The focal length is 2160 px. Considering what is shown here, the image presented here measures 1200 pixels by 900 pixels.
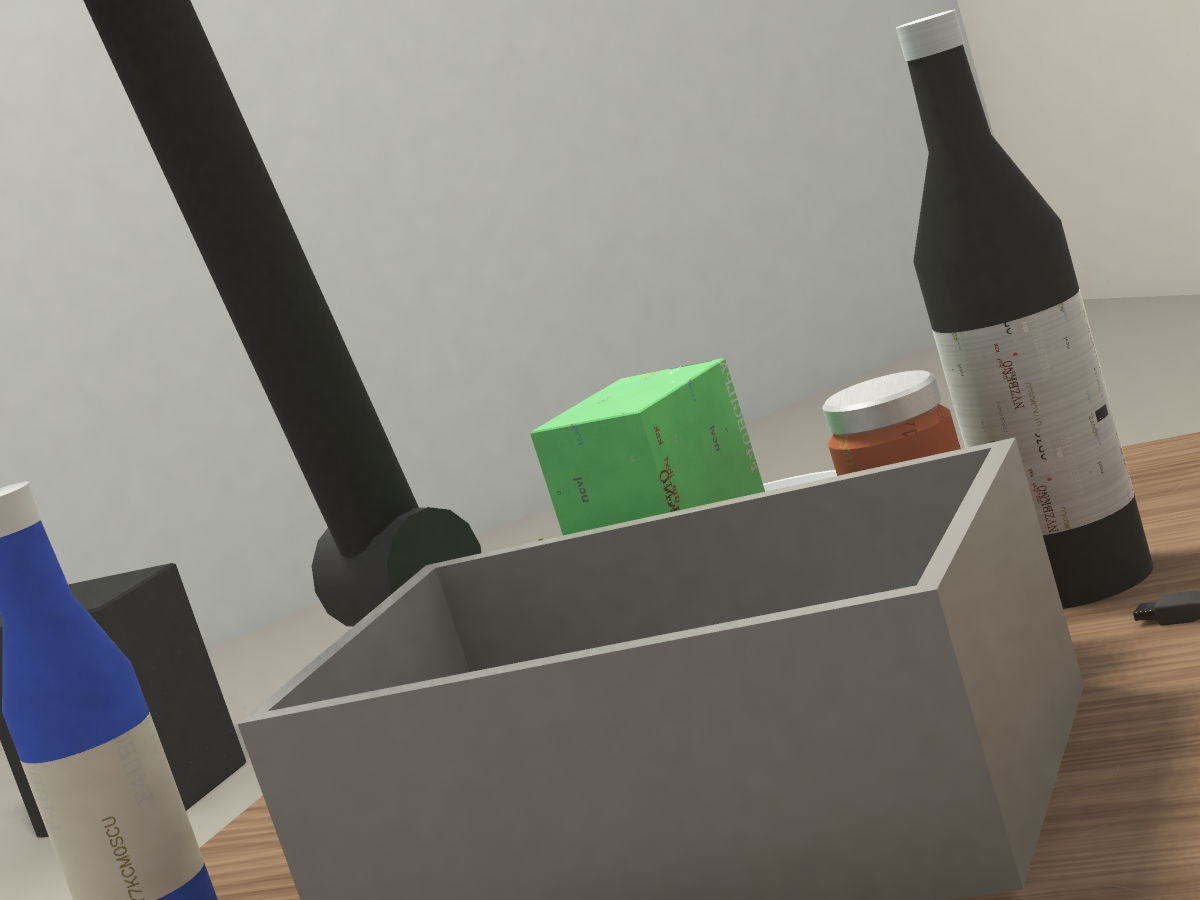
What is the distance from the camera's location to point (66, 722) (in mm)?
942

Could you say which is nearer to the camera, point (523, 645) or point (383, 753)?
point (383, 753)

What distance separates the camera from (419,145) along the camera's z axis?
4.590 metres

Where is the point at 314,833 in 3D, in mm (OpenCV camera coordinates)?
(-118, 159, 895)

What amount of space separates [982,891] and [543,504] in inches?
155.66

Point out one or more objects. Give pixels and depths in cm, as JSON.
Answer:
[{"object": "plug", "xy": [1171, 608], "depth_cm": 101.9}]

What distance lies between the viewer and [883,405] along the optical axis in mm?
1005

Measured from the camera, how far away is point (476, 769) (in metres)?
0.861

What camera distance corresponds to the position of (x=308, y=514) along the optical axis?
14.788ft

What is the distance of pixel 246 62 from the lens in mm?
4414

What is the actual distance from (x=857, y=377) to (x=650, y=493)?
4.113 meters

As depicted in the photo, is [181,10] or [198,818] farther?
[198,818]

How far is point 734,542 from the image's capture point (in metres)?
1.007

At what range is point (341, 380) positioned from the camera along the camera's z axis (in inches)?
45.44

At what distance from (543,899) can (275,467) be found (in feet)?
12.021

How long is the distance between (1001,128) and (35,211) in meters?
2.320

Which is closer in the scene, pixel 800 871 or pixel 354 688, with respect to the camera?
pixel 800 871

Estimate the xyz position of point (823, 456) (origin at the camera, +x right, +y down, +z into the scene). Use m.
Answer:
(0.456, 0.013, 4.414)
